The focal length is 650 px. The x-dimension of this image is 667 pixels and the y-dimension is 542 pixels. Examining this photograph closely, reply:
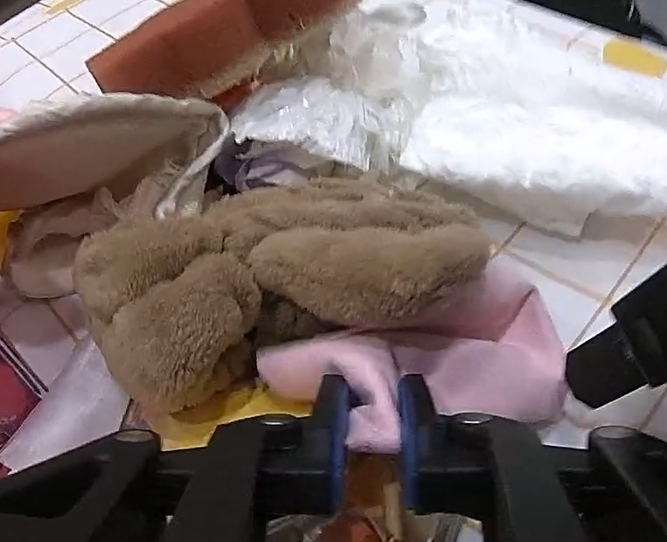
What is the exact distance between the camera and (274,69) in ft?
0.843

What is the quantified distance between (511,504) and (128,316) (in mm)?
123

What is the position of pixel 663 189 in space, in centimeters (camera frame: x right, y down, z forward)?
(12.0, -2.9, 21.5)

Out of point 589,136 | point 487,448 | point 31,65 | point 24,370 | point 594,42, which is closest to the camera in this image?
point 487,448

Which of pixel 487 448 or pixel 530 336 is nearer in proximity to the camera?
pixel 487 448

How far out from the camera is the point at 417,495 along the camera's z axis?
0.097m

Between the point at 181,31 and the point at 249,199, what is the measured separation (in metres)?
0.082

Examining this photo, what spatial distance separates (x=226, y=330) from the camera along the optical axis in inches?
6.70

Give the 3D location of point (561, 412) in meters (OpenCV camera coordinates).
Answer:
(0.071, 0.045, 0.194)

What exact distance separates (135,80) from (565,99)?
174mm

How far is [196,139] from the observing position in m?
0.247

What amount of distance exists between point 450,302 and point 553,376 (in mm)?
42

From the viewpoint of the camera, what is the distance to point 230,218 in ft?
0.616

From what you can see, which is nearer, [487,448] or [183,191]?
[487,448]

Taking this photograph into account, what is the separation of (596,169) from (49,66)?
0.358 metres

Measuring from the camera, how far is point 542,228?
0.258 metres

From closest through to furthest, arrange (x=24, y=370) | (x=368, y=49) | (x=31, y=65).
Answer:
(x=24, y=370), (x=368, y=49), (x=31, y=65)

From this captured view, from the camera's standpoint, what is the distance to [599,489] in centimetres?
8.5

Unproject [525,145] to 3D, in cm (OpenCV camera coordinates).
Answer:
(7.6, -4.9, 24.7)

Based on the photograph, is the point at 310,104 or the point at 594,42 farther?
the point at 594,42

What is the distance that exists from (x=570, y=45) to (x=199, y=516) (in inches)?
13.14

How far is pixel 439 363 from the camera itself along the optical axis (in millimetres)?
173

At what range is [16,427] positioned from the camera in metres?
0.218
